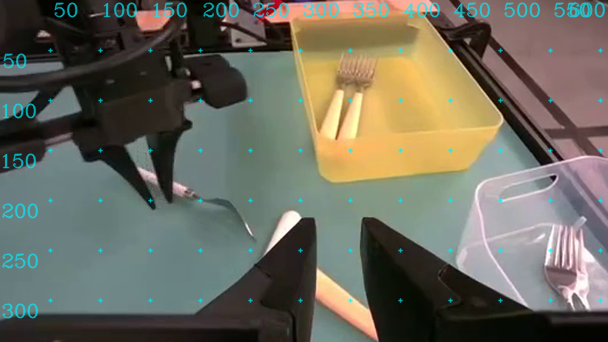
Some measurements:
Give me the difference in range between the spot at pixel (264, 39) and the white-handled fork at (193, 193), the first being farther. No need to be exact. 18 cm
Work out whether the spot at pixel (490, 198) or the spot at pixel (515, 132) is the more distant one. the spot at pixel (515, 132)
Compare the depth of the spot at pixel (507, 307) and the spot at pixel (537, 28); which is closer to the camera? the spot at pixel (507, 307)
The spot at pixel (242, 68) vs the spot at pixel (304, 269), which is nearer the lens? the spot at pixel (304, 269)
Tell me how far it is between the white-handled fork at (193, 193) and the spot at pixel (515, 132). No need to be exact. 37 cm
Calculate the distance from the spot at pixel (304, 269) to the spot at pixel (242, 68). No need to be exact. 49 cm
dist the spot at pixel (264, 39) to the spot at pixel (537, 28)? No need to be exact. 257 cm
